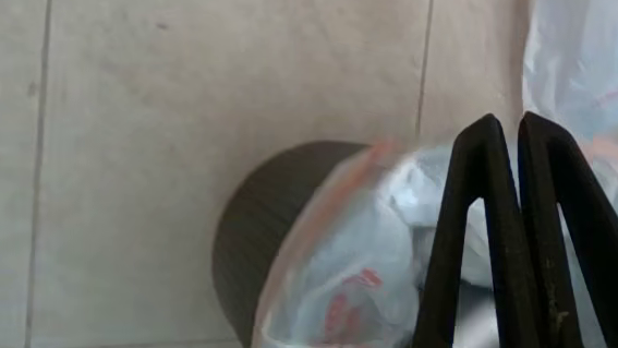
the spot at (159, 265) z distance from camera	59.5 cm
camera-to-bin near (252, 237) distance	51.9 cm
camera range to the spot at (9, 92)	54.7 cm
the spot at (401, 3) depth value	63.3 cm
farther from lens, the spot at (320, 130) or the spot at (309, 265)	the spot at (320, 130)
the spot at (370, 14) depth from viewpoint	62.5 cm
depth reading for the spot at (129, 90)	57.2 cm
